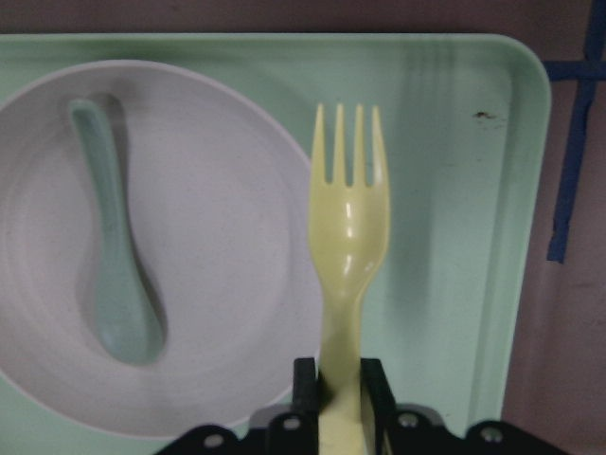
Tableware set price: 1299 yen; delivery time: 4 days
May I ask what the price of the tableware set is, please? The tableware set costs 1299 yen.
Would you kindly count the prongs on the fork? Four
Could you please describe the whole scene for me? A light green tray sits on a brownish surface, holding a round, pale dish with a grey-green utensil resting in it. In the foreground, a dark gripper holds a pale-yellow fork above the tray. Some blue tape is stuck to the surface on the right.
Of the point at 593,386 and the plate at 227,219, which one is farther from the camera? point at 593,386
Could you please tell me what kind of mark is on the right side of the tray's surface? A small dark smudge
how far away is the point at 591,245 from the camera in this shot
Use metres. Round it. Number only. 0.25
